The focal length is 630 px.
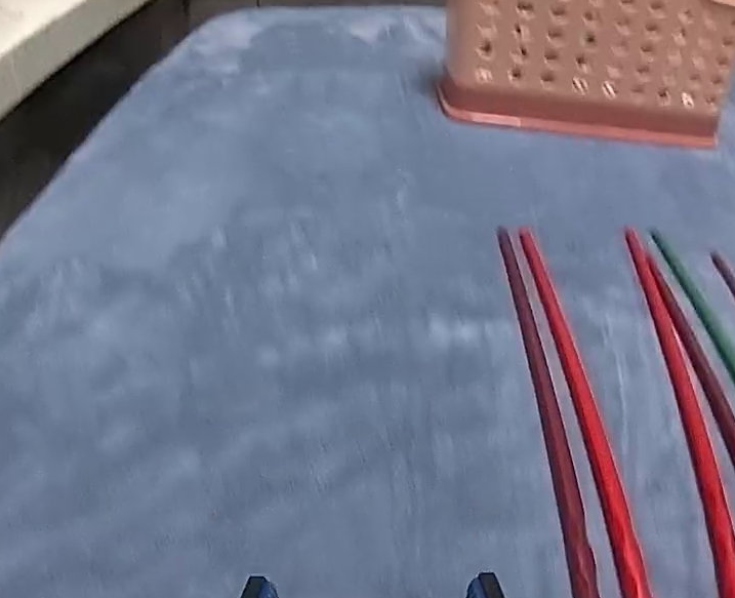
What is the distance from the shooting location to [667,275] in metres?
0.264

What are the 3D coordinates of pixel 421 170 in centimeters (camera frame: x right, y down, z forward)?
(2.8, -6.7, 32.2)

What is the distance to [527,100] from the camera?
356 mm

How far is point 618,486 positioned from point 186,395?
0.148 meters

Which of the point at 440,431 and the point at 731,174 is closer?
the point at 440,431

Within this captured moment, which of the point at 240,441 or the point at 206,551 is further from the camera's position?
the point at 240,441

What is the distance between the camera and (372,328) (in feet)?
0.772

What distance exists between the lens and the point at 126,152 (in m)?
0.351

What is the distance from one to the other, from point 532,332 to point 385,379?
0.197 ft

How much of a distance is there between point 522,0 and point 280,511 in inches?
11.43

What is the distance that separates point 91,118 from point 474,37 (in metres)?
0.355

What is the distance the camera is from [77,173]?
0.336 meters

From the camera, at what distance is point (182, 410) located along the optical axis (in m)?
0.207

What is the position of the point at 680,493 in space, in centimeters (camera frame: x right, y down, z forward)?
(10.3, 6.0, 18.1)

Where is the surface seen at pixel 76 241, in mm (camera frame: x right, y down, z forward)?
(-141, -33, 286)

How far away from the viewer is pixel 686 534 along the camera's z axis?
16.9 centimetres

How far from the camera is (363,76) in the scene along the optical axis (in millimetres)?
423

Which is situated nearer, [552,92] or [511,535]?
[511,535]

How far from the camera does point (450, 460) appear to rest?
192mm

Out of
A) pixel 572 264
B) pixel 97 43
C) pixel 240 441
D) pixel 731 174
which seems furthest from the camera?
pixel 97 43

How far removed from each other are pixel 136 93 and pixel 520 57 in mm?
262

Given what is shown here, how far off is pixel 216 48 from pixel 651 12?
1.070 ft

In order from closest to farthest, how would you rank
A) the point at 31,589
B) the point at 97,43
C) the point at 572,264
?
1. the point at 31,589
2. the point at 572,264
3. the point at 97,43
